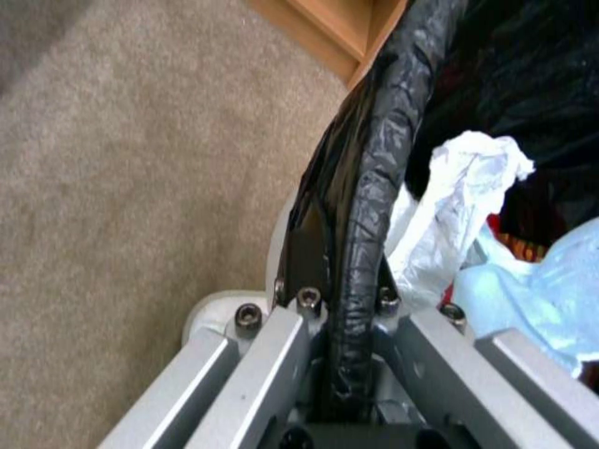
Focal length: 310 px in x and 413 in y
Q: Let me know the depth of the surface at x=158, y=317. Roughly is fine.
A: Approximately 371 mm
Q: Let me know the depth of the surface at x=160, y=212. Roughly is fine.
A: Approximately 411 mm
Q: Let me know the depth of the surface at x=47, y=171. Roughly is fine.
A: Approximately 364 mm
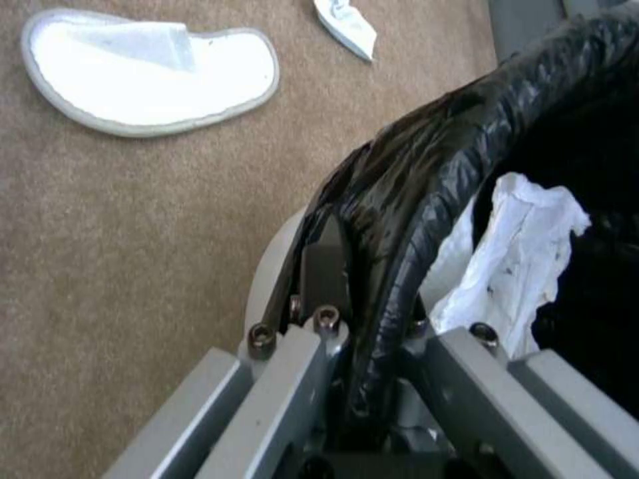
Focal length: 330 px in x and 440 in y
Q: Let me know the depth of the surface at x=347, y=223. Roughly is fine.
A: Approximately 128 mm
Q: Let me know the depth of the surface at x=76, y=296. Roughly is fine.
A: Approximately 279 mm
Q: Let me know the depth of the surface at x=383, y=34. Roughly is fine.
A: Approximately 654 mm
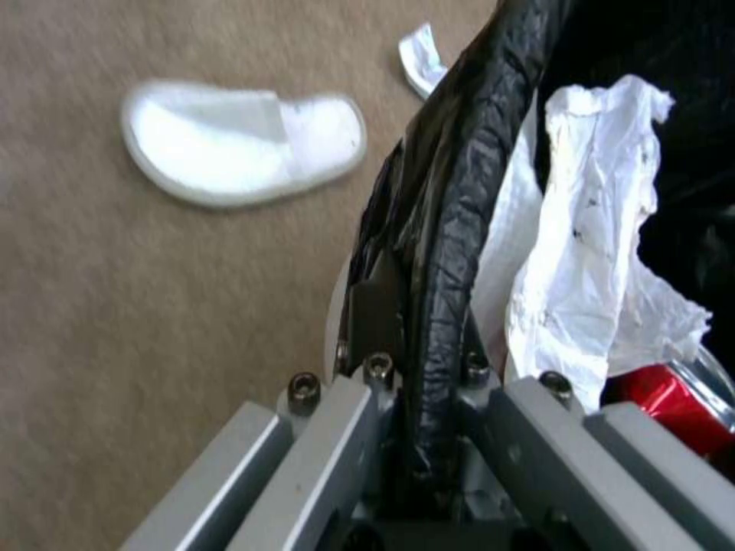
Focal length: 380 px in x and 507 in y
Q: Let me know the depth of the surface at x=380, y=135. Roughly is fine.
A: Approximately 530 mm
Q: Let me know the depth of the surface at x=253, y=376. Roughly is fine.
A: Approximately 348 mm
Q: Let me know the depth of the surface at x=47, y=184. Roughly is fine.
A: Approximately 305 mm
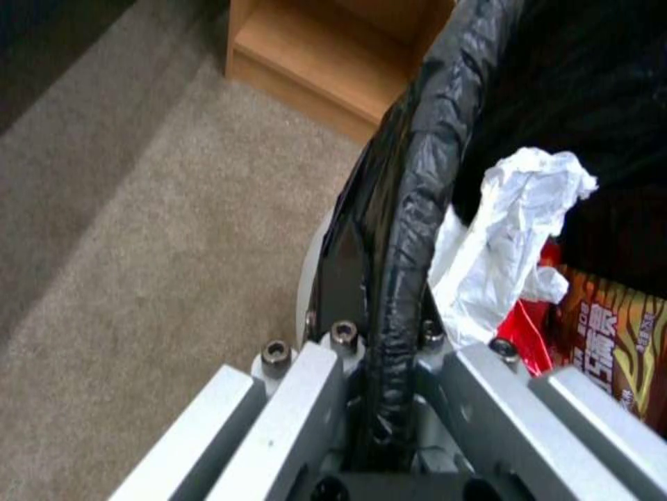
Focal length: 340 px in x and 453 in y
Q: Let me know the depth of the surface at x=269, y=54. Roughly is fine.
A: Approximately 670 mm
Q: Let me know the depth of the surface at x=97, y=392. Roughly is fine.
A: Approximately 388 mm
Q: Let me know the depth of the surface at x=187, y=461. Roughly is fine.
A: Approximately 64 mm
